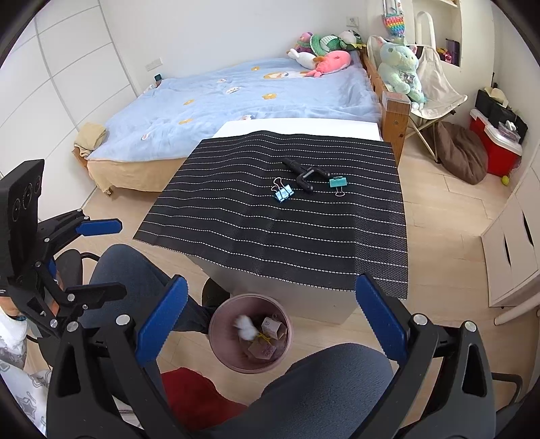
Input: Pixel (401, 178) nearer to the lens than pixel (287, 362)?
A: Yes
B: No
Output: B
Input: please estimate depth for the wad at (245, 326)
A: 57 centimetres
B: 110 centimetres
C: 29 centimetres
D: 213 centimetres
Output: A
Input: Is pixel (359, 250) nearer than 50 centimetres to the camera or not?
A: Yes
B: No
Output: A
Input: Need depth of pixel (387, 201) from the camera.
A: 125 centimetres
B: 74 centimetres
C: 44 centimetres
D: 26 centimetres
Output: D
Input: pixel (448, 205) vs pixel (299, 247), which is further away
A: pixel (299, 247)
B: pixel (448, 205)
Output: B
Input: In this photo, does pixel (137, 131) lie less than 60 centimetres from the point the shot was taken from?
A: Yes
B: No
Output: B
